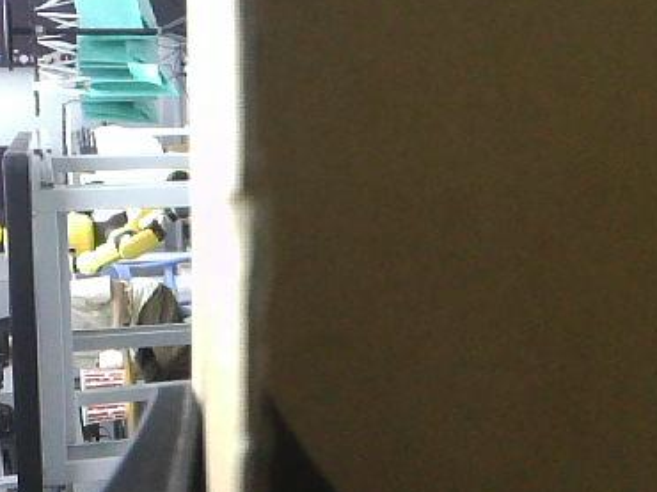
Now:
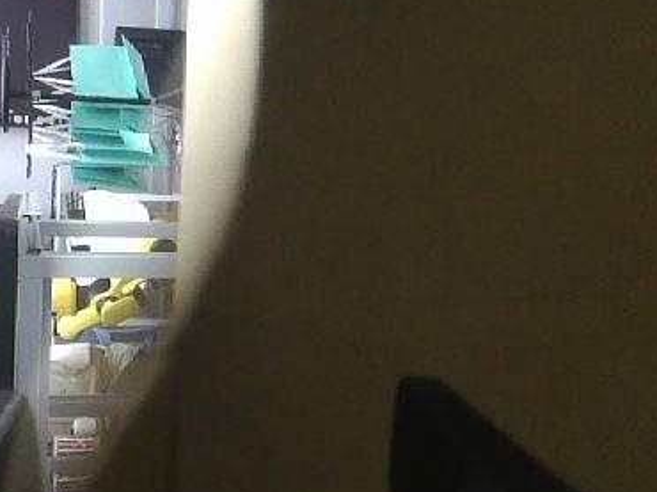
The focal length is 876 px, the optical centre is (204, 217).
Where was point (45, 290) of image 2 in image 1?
[60, 224]
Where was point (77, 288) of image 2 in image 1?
[94, 225]
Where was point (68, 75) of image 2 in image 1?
[71, 8]
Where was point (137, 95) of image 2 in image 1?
[143, 25]
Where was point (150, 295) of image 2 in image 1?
[167, 228]
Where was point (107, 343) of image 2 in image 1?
[127, 278]
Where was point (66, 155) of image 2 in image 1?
[74, 90]
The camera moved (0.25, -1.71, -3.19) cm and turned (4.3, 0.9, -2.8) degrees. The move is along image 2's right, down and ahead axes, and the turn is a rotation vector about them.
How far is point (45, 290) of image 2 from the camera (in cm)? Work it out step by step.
Match in image 1: (60, 224)
Lens distortion: small
Corrected for the turn = (60, 224) rotated by (-4.3, -0.9, 2.8) degrees = (44, 283)
Disparity in y = 283 − 290 = -7 px, too small to triangulate
Depth ≈ 179.4 cm
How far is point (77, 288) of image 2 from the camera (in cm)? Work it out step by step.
Match in image 1: (94, 225)
Lens distortion: small
Corrected for the turn = (94, 225) rotated by (-4.3, -0.9, 2.8) degrees = (78, 285)
Disparity in y = 285 − 288 = -3 px, too small to triangulate
Depth ≈ 358.5 cm
